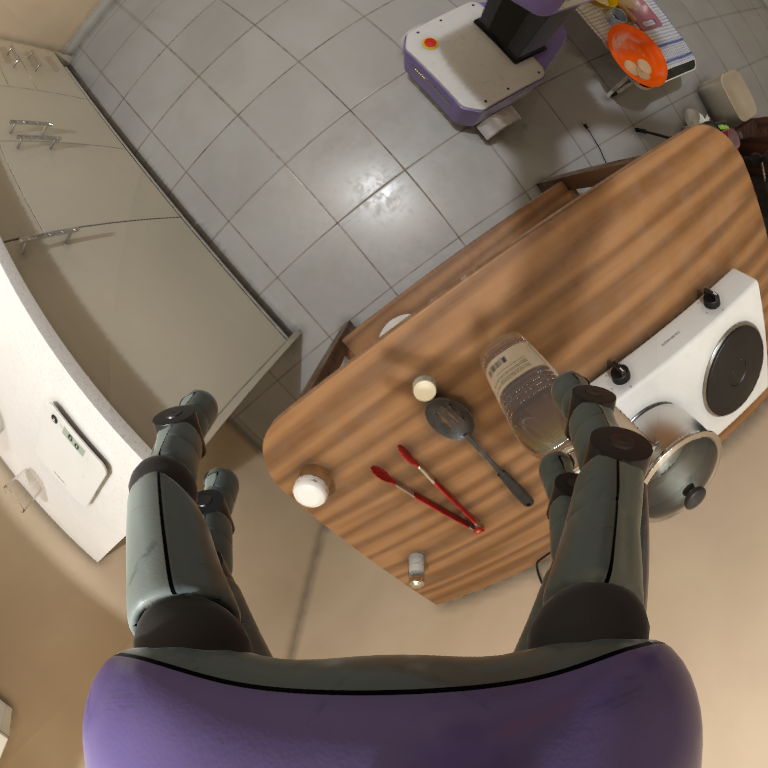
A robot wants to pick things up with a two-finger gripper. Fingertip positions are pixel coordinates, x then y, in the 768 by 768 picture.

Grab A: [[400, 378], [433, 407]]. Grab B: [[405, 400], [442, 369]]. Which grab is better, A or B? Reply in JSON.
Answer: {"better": "B", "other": "blocked"}

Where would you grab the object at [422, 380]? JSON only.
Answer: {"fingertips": [[406, 387], [442, 384]]}

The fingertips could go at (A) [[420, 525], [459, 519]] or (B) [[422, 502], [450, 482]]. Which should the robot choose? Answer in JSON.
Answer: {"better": "B", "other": "finger_hits_object"}

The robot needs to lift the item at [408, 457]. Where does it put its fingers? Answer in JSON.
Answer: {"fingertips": [[426, 508], [460, 486]]}

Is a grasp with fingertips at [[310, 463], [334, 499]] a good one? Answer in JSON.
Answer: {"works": true}

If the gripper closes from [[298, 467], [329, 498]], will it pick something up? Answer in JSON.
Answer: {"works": true}

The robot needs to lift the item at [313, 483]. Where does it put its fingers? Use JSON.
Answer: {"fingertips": [[291, 477], [334, 492]]}

